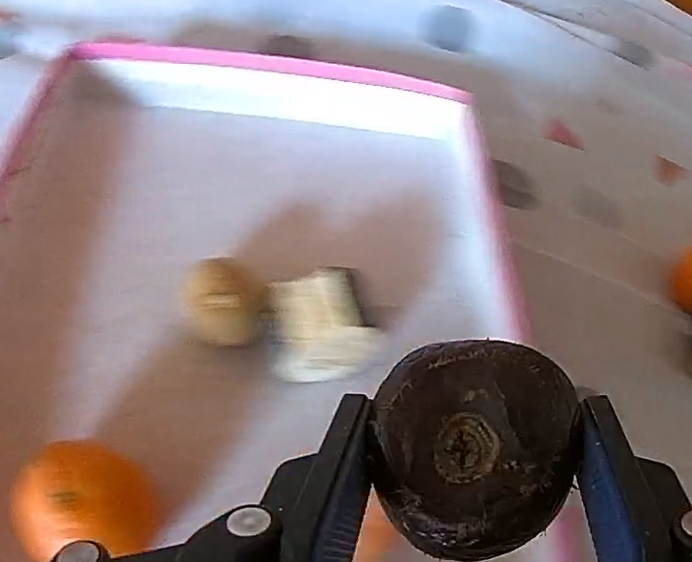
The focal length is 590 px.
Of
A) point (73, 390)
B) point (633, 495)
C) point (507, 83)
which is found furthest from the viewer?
point (507, 83)

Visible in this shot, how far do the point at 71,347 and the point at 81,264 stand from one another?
33 millimetres

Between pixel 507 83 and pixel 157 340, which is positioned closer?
pixel 157 340

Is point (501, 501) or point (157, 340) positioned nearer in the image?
point (501, 501)

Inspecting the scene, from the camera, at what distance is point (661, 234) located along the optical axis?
286 mm

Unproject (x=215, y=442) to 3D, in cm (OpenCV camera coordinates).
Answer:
(-4.3, 5.1, 17.9)

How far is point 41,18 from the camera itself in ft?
0.904

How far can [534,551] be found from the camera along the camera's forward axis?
15.9 cm

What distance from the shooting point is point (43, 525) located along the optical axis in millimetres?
126

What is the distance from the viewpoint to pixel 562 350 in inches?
8.92

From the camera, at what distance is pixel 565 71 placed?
0.332 meters

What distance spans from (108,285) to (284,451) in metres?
0.086

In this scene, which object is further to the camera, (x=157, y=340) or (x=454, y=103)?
(x=454, y=103)

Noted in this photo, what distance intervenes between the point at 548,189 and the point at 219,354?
0.589 ft

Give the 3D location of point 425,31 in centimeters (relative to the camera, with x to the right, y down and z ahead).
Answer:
(4.2, -14.6, 31.9)

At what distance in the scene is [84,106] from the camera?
0.794 ft

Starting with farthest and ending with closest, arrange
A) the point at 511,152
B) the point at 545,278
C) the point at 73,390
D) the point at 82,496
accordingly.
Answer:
the point at 511,152 → the point at 545,278 → the point at 73,390 → the point at 82,496

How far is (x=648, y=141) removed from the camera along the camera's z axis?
33.0 cm

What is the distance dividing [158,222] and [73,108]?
78mm

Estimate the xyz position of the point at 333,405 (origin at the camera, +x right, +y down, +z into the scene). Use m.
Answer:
(-0.005, 0.041, 0.193)

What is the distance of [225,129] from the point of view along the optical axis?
0.251 meters

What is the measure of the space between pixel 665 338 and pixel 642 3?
0.327 m

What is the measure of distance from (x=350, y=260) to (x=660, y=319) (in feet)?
0.491
